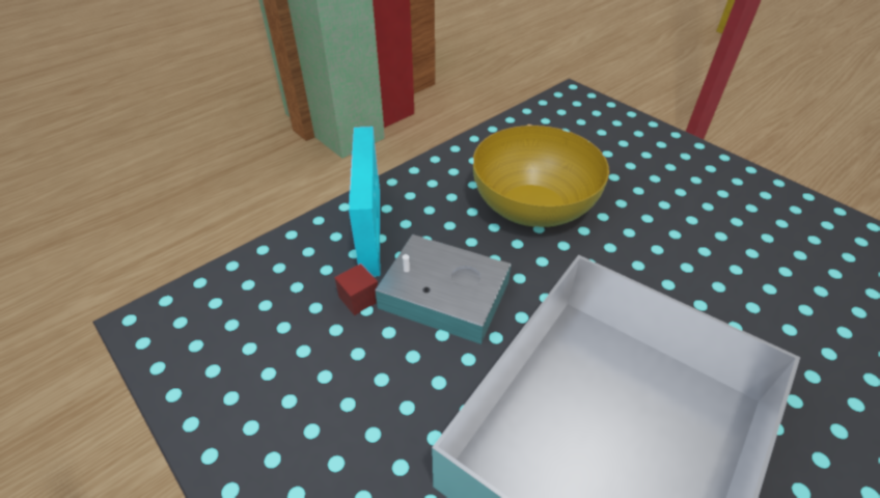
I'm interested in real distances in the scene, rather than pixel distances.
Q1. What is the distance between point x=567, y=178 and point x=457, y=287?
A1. about 24 cm

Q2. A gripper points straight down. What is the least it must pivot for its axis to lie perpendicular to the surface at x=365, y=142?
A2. about 0 degrees

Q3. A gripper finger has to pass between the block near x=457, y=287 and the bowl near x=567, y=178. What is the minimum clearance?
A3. about 6 cm

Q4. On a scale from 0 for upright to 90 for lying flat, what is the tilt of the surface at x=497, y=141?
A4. about 7 degrees

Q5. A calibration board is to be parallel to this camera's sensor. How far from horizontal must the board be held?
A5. about 45 degrees

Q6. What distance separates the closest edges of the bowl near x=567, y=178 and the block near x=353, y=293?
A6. about 16 cm

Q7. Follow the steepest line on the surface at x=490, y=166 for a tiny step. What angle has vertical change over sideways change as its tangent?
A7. about 56 degrees

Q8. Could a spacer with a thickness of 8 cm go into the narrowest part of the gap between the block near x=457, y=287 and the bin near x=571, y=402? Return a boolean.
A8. false

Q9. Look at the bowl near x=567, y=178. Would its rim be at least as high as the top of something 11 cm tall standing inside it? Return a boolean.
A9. false

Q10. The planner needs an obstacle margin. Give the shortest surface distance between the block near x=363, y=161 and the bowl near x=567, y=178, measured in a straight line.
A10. about 11 cm

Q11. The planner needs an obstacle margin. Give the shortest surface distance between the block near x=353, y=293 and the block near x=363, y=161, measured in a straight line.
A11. about 1 cm

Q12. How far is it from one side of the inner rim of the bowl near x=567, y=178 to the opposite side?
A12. about 15 cm

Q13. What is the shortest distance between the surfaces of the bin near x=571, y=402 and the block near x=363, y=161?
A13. about 18 cm

